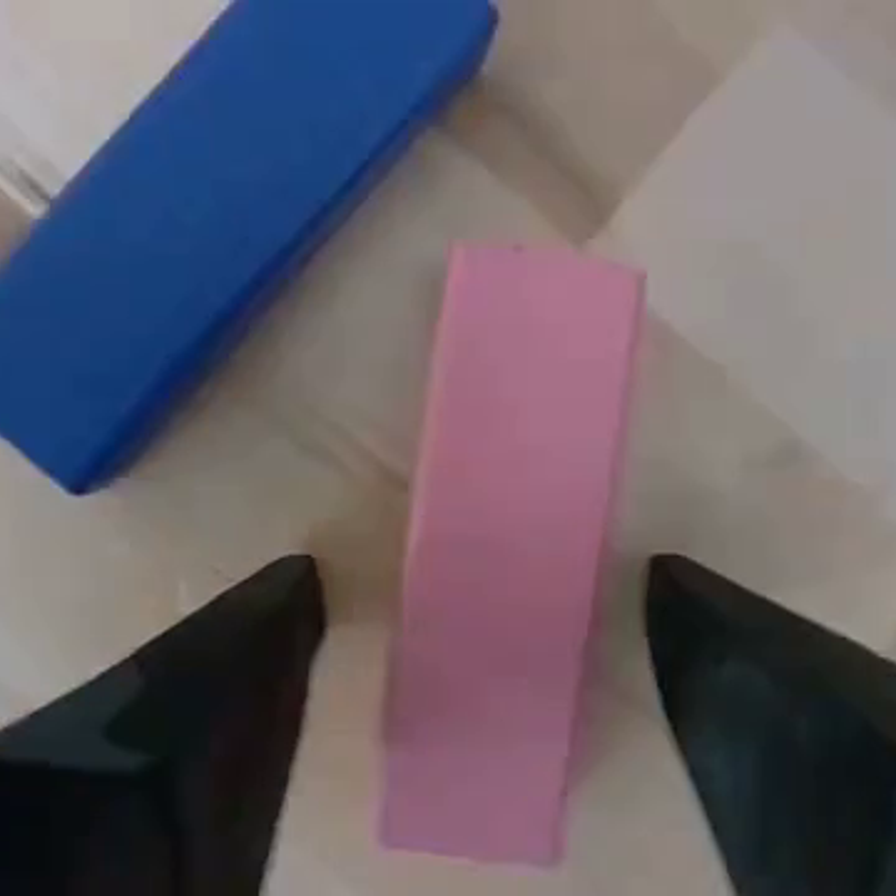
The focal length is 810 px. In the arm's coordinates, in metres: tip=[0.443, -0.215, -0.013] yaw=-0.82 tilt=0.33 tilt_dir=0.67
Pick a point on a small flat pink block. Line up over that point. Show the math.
Small flat pink block: pixel (511, 538)
Going straight down, the gripper lands at: (487, 595)
Error right in the picture ≈ 0.000 m
Error up in the picture ≈ 0.010 m
Picture right, in the arm's axes = (cos(yaw), sin(yaw)) = (cos(-0.82), sin(-0.82)) = (0.682, -0.731)
Picture up, in the arm's axes = (-sin(yaw), cos(yaw)) = (0.731, 0.682)
Move = error right × picture right + error up × picture up = 0.000 × (0.682, -0.731) + 0.010 × (0.731, 0.682) = (0.007, 0.007) m
New position = tip + move = (0.443, -0.215) + (0.007, 0.007) = (0.450, -0.208) m
Distance to move = √(0.007² + 0.007²) = 0.010 m
Lined up before the move (within 0.02 m)? 0.010 < 0.02, so yes
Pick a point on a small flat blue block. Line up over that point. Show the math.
Small flat blue block: pixel (210, 225)
Going straight down, the gripper lands at: (487, 595)
Error right in the picture ≈ -0.033 m
Error up in the picture ≈ 0.045 m
Picture right, in the arm's axes = (cos(yaw), sin(yaw)) = (cos(-0.82), sin(-0.82)) = (0.682, -0.731)
Picture up, in the arm's axes = (-sin(yaw), cos(yaw)) = (0.731, 0.682)
Move = error right × picture right + error up × picture up = -0.033 × (0.682, -0.731) + 0.045 × (0.731, 0.682) = (0.010, 0.055) m
New position = tip + move = (0.443, -0.215) + (0.010, 0.055) = (0.453, -0.160) m
Distance to move = √(0.010² + 0.055²) = 0.056 m
Lined up before the move (within 0.02 m)? 0.056 ≥ 0.02, so no
